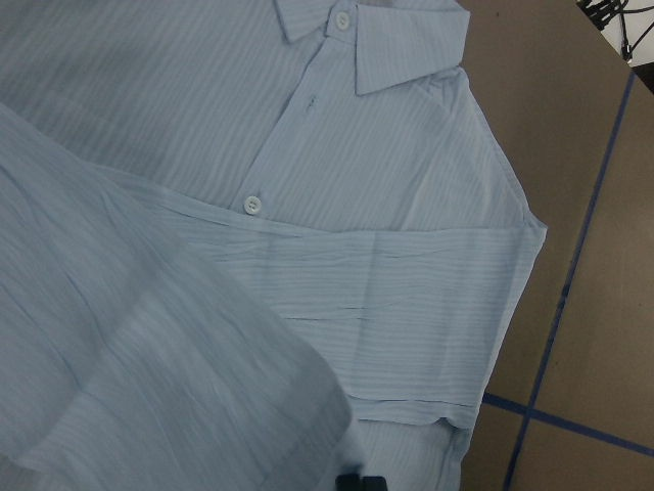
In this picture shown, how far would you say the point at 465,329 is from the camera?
0.423 metres

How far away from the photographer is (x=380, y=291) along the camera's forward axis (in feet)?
1.223

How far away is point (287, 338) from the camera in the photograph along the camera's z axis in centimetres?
21.1

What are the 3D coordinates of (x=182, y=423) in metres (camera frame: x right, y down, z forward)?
(-0.061, 0.073, 0.199)

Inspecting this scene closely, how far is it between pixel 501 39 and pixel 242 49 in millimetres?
254

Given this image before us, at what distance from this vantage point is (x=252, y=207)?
0.314 m

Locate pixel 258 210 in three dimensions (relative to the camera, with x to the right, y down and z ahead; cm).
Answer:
(-4.6, -2.5, 31.6)

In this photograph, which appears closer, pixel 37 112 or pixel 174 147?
pixel 37 112

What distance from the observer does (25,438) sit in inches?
7.72

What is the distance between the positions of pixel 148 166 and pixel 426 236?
0.736 ft

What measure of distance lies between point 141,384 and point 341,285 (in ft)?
0.589

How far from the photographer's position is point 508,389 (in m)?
0.464

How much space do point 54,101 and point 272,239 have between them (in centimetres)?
14.8

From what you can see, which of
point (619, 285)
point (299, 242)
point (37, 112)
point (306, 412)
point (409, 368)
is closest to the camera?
point (306, 412)

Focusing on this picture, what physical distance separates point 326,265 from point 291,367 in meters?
0.146

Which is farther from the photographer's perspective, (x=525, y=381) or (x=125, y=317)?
(x=525, y=381)

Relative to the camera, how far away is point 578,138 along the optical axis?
0.500 m

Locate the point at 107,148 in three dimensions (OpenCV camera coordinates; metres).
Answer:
(-0.124, -0.056, 0.268)

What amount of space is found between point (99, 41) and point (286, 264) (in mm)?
173

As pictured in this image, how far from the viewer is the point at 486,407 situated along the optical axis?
17.67 inches

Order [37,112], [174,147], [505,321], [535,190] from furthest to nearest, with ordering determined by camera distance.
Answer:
[535,190] > [505,321] > [174,147] > [37,112]

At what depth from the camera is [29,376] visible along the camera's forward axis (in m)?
0.197

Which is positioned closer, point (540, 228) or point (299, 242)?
point (299, 242)
